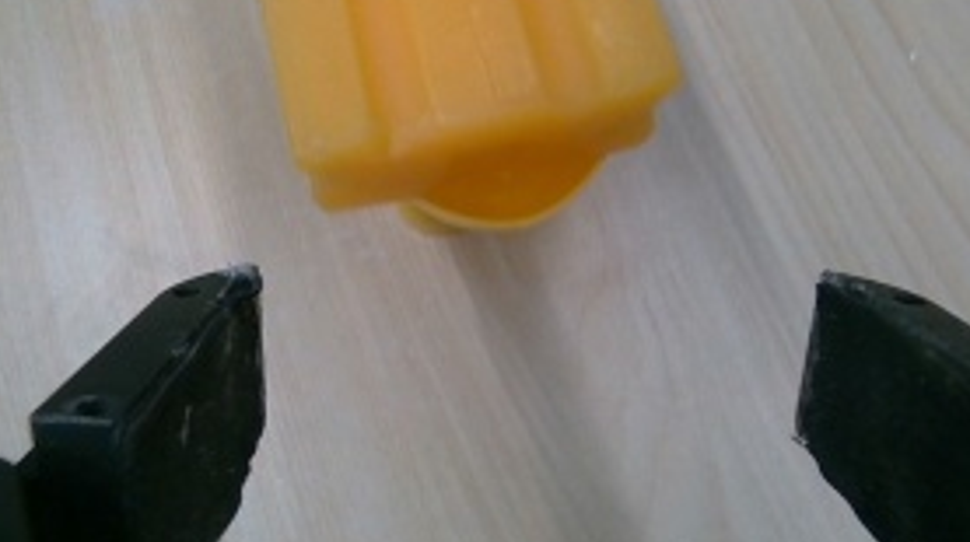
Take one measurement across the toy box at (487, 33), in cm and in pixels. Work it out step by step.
Physical size ~ 7.3 cm
Opposite edges: (267, 33), (670, 33)
Size in the image = 670 - 267 = 403 px
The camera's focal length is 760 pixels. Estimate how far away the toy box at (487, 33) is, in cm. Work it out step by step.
Distance = focal length * physical size / size in the image = 760 * 7.3 / 403 = 13.8 cm
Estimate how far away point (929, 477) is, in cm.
7.5
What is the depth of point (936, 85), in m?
0.23
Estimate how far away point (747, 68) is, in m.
0.23
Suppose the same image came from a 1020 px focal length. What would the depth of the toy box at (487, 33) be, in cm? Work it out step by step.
Distance = focal length * physical size / size in the image = 1020 * 7.3 / 403 = 18.5 cm
